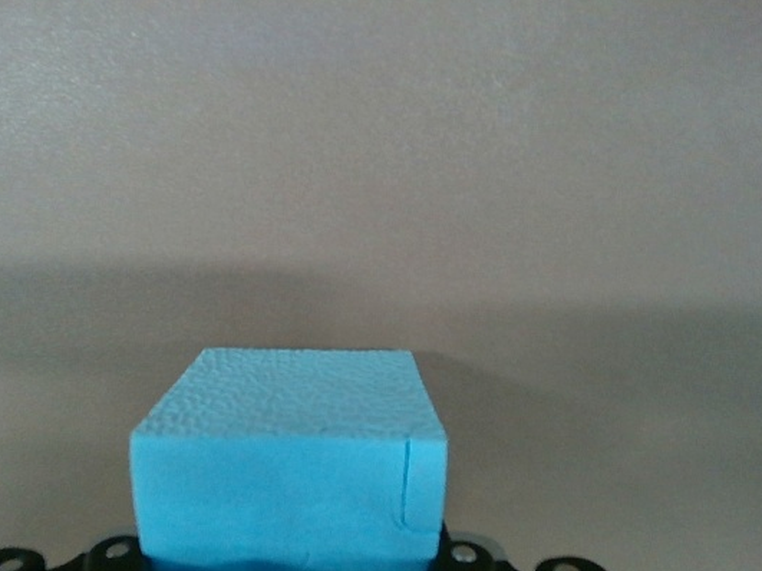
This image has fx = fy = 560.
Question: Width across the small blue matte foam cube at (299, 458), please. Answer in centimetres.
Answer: 5.9

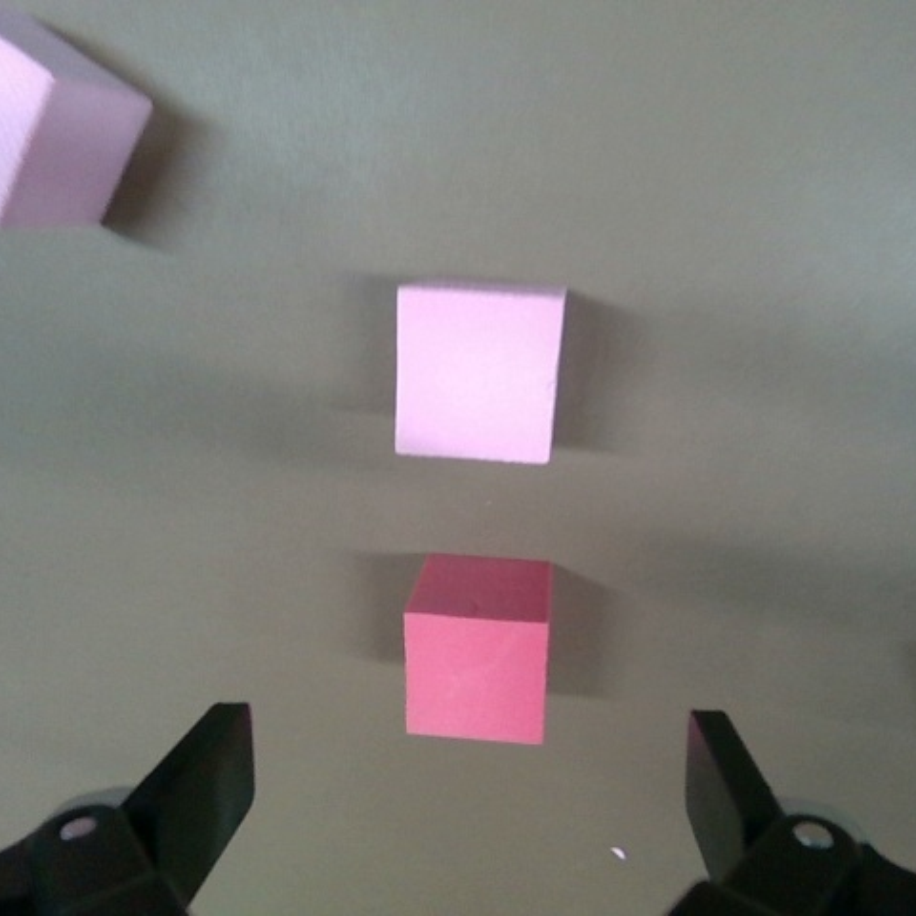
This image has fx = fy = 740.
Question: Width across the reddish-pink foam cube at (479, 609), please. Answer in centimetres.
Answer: 5.9

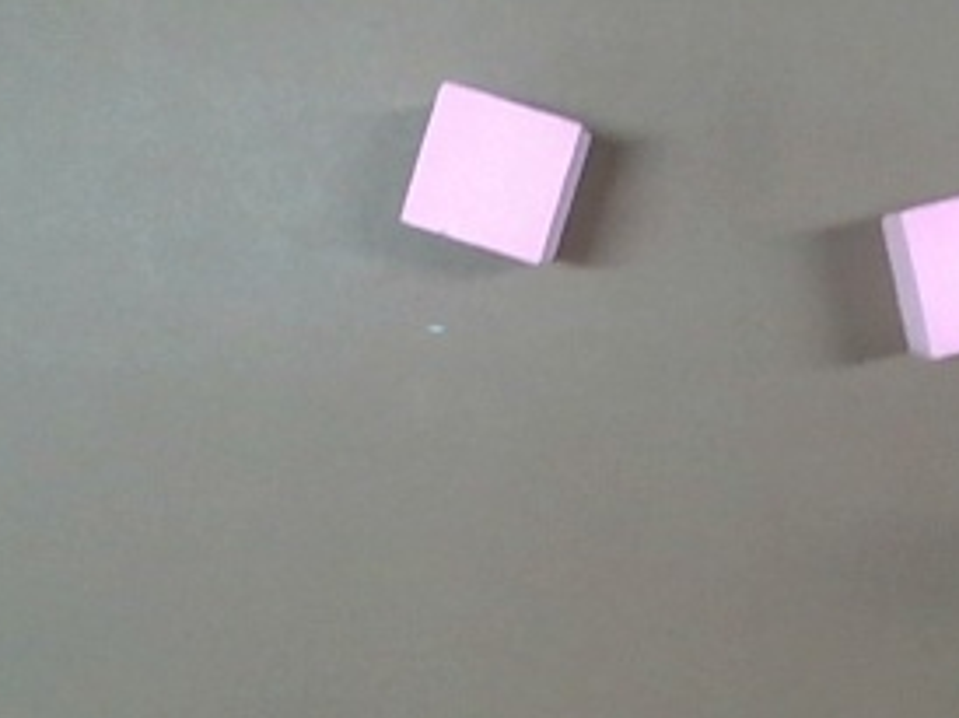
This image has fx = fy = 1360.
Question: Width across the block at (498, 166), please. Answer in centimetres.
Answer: 6.4

